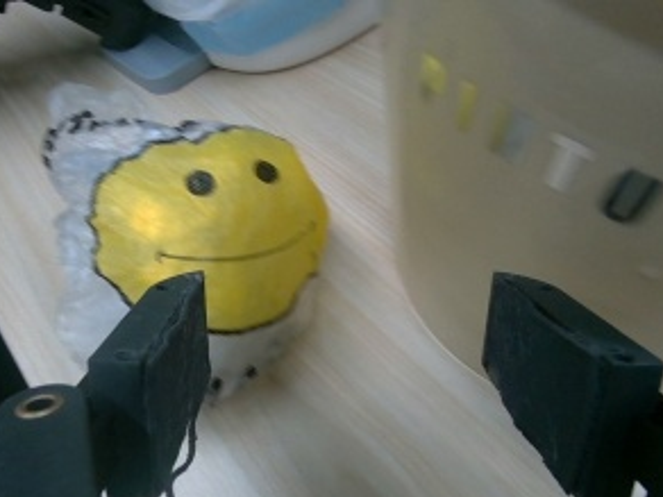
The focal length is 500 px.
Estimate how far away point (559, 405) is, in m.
0.07
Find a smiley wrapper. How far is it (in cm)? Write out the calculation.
Position in the image: (191, 198)
Edge pixels: (60, 247), (318, 269)
Apparent span = √((318 - 60)² + (269 - 247)²) = 259 px
Physical span ≈ 7.7 cm
Distance from the camera = focal length · physical span / apparent span = 500 · 7.7 / 259 = 14.9 cm
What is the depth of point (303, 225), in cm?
15.4
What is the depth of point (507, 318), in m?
0.09
